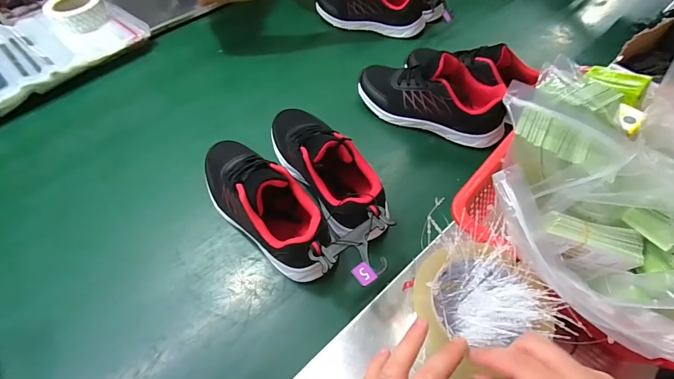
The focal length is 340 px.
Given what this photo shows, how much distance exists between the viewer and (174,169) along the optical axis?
1.928ft

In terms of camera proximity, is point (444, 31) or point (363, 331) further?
point (444, 31)

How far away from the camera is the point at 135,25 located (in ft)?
2.473

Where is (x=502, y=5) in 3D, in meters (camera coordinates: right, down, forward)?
(0.394, -0.437, 0.808)

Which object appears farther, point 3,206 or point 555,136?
point 3,206

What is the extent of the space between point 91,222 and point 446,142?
1.830 ft

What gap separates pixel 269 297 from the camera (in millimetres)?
426

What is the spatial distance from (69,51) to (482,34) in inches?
34.87

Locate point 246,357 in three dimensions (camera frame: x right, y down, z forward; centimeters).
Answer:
(-10.6, 19.6, 39.7)

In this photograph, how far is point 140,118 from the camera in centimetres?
64.5

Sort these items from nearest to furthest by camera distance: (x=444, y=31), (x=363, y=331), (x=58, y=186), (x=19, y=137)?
(x=363, y=331), (x=58, y=186), (x=19, y=137), (x=444, y=31)

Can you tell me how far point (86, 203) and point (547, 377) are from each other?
59.2 cm

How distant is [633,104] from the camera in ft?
1.283

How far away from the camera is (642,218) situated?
0.306 metres

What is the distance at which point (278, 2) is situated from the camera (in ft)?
2.622

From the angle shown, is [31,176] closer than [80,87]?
Yes

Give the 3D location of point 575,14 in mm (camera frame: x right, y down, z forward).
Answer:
(580, -425, 827)

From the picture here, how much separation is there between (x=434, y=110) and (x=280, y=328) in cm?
38.9

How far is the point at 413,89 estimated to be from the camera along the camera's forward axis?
542 millimetres

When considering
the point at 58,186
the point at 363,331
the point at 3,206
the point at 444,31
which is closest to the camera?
the point at 363,331

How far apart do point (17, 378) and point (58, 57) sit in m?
0.594

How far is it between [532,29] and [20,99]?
42.94 inches

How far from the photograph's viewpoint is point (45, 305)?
0.435m
